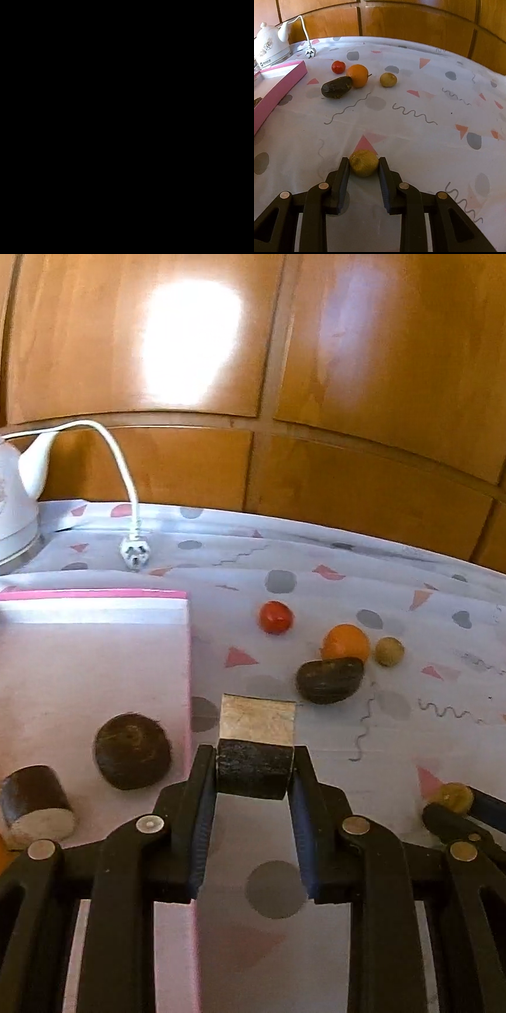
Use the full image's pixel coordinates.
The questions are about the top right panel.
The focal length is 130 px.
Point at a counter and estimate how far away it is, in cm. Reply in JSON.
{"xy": [429, 105], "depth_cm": 17.6}
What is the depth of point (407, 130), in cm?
14.9
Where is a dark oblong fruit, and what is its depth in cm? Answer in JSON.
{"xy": [336, 86], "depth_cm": 16.4}
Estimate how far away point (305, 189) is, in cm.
10.4
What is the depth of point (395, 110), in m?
0.172
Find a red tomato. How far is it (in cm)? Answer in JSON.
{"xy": [338, 66], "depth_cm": 23.1}
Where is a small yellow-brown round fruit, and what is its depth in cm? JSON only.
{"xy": [363, 162], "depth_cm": 10.5}
